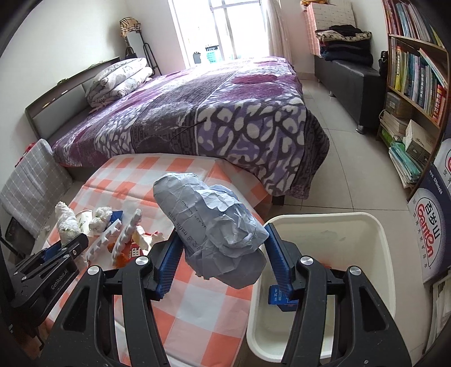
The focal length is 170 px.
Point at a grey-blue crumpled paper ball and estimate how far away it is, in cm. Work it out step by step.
Pixel: (209, 220)
Edge pixels: (184, 249), (240, 201)
Apparent span = √((240 − 184)² + (249 − 201)²) = 74 px
Physical span ≈ 4.4 cm
Distance = focal length × physical span / apparent span = 170 × 4.4 / 74 = 10.1 cm
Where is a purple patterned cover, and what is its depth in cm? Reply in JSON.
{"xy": [225, 113], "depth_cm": 41.0}
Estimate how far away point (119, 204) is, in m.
0.354
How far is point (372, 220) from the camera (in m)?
0.217
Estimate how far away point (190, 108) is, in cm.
45.3
